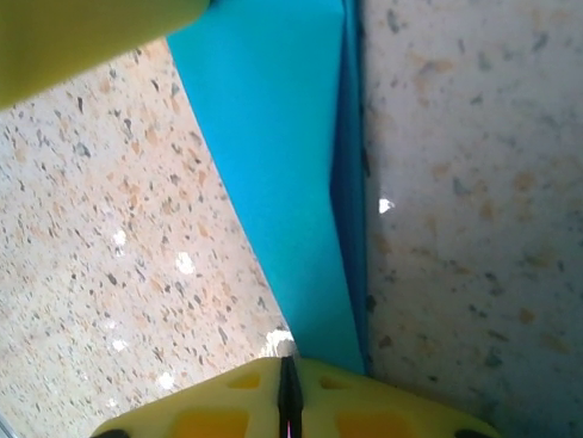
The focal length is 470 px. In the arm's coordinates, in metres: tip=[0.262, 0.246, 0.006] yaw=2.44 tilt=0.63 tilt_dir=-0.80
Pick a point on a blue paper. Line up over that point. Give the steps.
Blue paper: pixel (262, 62)
Going straight down, the gripper lands at: (295, 377)
Gap right in the image: about -0.005 m
Gap up in the image: about 0.061 m
Image right, in the arm's axes = (cos(yaw), sin(yaw)) = (cos(2.44), sin(2.44)) = (-0.764, 0.645)
Image up, in the arm's axes = (-sin(yaw), cos(yaw)) = (-0.645, -0.764)
Move = gap right * image right + gap up * image up = -0.005 * (-0.764, 0.645) + 0.061 * (-0.645, -0.764) = (-0.036, -0.050) m
Goal = tip + move = (0.262, 0.246) + (-0.036, -0.050) = (0.226, 0.196) m
Distance to move = sqrt((-0.036)^2 + (-0.050)^2) = 0.062 m
Lined up before the move (within 0.02 m)? 0.062 >= 0.02, so no
